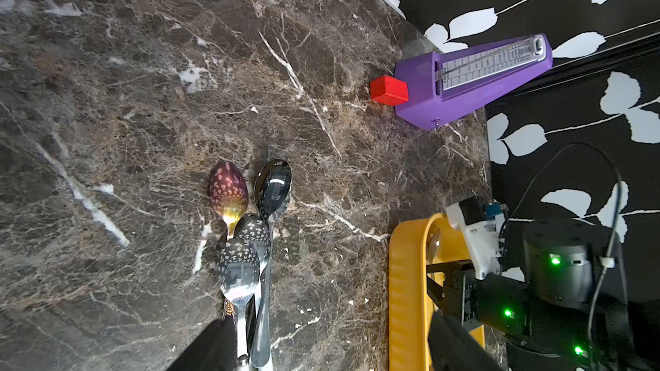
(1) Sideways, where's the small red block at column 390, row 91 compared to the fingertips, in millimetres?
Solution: 92 mm to the right
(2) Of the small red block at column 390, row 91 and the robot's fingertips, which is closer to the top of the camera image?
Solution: the small red block at column 390, row 91
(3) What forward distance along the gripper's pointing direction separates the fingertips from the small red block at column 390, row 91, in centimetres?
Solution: about 35.8 cm
